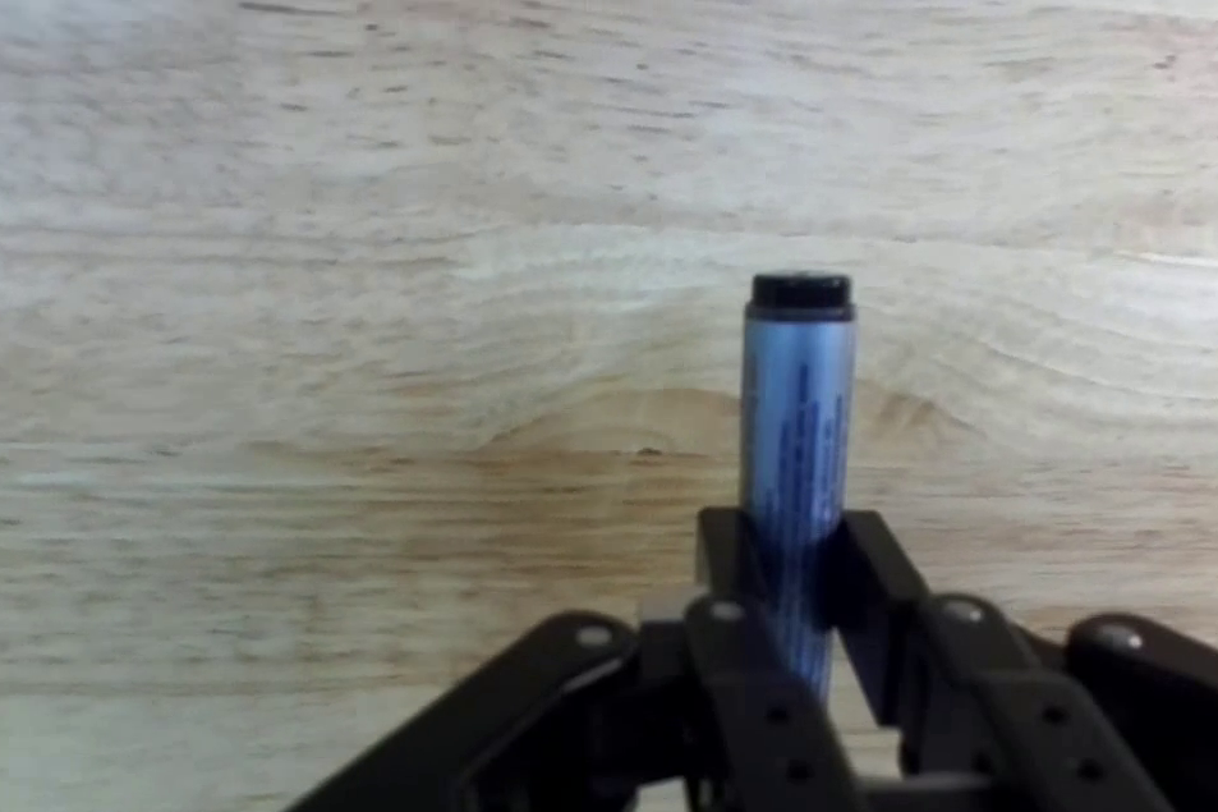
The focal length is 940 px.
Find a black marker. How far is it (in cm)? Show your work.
Position in the image: (799, 423)
Edges: (740, 480), (844, 485)
Apparent size = √((844 - 740)² + (485 - 480)²) = 104 px
Actual size ≈ 1.8 cm
Distance = focal length × actual size / apparent size = 940 × 1.8 / 104 = 16.3 cm
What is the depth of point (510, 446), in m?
0.21
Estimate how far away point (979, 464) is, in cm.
22.7
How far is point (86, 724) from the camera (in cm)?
21.7
